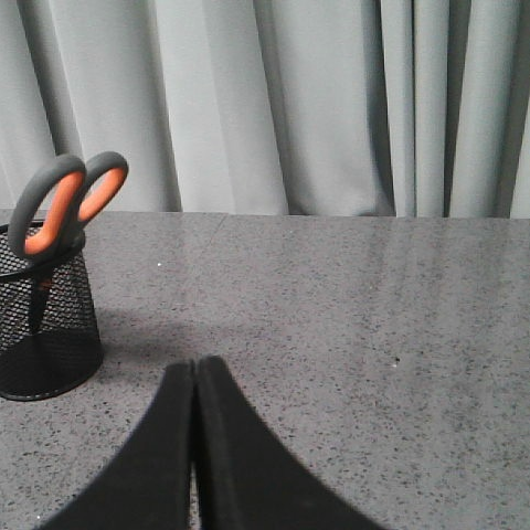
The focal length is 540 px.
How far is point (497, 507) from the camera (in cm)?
26.0
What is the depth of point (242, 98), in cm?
58.8
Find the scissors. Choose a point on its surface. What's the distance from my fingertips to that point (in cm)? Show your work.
Where the fingertips would meet: at (200, 400), depth ~ 11.7 cm
Scissors: at (74, 209), depth ~ 30.3 cm
Ahead = object depth - fingertip depth = 30.3 - 11.7 = 18.6 cm
Right of the fingertips ~ -7.0 cm
Down from the fingertips ~ -5.7 cm
Straight-line distance = sqrt(ahead**2 + right**2 + down**2) = sqrt(18.6**2 + (-7.0)**2 + (-5.7)**2) = 20.7 cm
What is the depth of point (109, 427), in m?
0.333
